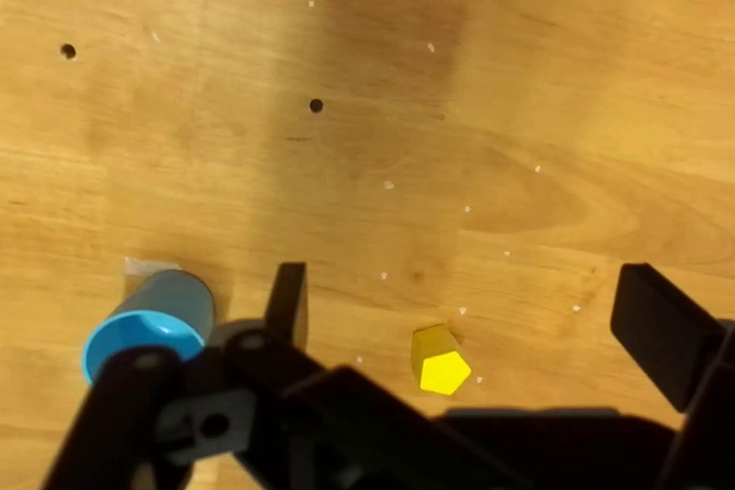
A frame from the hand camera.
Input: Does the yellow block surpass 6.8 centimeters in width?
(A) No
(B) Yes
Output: (A) No
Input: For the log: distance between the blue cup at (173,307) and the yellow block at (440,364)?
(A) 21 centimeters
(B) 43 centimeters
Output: (A) 21 centimeters
